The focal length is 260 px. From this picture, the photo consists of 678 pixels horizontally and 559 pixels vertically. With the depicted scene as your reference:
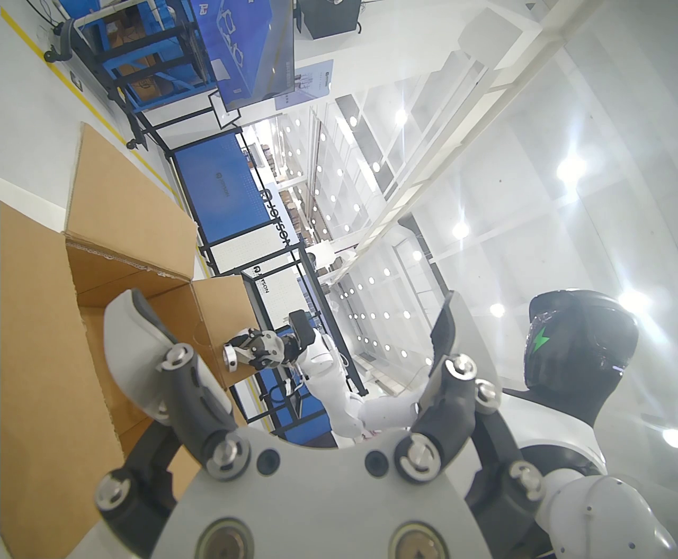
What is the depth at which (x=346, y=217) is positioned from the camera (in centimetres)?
643.8

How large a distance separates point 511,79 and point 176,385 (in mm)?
6215

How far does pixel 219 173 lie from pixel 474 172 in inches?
172.57

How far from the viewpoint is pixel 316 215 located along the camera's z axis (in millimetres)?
6397

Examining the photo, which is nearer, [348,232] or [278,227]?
[278,227]

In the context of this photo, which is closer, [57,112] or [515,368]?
[57,112]

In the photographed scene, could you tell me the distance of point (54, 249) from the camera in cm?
18.7

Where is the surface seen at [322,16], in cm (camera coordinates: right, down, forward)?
(-1.3, -290.5, 257.2)

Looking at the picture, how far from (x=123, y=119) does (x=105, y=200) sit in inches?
125.17

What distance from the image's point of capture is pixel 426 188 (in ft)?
17.868

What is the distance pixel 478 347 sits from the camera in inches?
3.58

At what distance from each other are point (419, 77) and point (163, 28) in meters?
3.863

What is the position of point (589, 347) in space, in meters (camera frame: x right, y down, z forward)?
(0.504, 0.121, 0.446)

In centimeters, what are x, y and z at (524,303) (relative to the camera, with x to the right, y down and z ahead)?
(341.2, 32.7, 419.4)

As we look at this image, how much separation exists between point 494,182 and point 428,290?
259.1cm

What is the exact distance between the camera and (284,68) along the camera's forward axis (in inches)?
95.76

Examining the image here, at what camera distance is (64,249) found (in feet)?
0.653

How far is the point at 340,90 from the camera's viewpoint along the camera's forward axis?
3.762 m

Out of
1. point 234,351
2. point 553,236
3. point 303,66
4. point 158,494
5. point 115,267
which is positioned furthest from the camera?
point 553,236

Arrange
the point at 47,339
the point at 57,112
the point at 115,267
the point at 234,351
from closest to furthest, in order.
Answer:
the point at 47,339, the point at 115,267, the point at 234,351, the point at 57,112

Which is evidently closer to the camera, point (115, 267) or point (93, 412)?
point (93, 412)

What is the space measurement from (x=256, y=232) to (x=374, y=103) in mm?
3517

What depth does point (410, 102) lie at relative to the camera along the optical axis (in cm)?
433.5
